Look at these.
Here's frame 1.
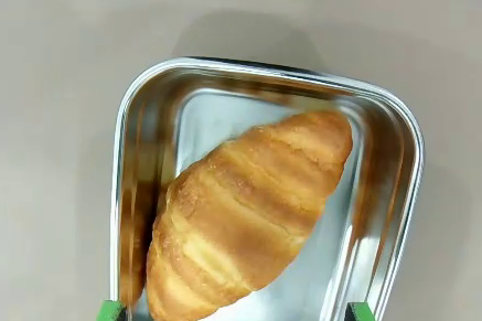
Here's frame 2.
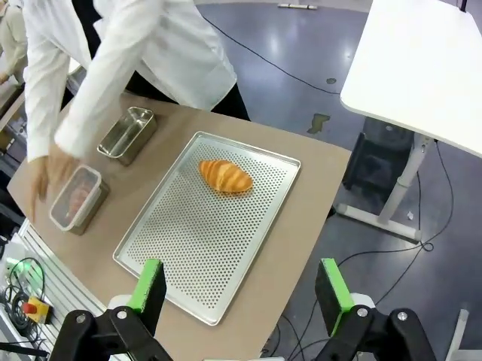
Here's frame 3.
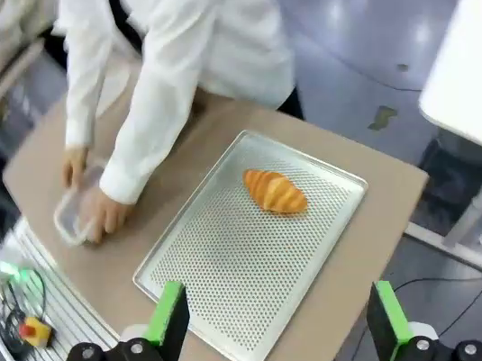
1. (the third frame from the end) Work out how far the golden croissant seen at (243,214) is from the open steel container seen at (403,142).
around 7.6 cm
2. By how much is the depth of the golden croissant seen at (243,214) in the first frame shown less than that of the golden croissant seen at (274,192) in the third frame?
42.2 cm
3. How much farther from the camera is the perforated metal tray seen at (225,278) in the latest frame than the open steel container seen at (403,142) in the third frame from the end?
42.2 cm
